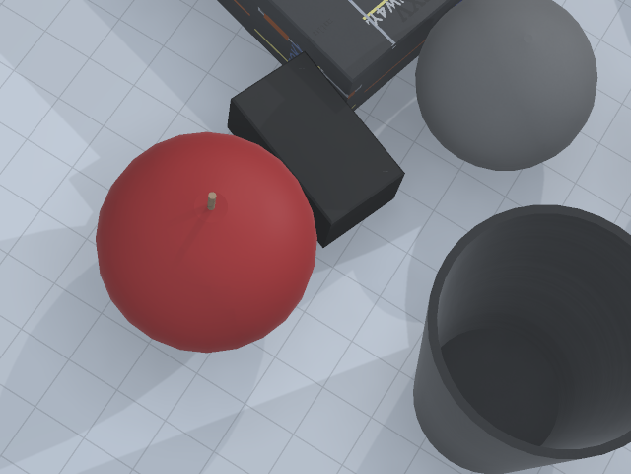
The depth at the cup at (528, 343) is 0.531 metres.
The depth at the ball at (506, 82) is 0.499 metres.
The depth at the box at (317, 144) is 0.522 metres.
The depth at the point at (303, 11) is 0.529 metres.
The depth at the point at (445, 430) is 0.473 metres.
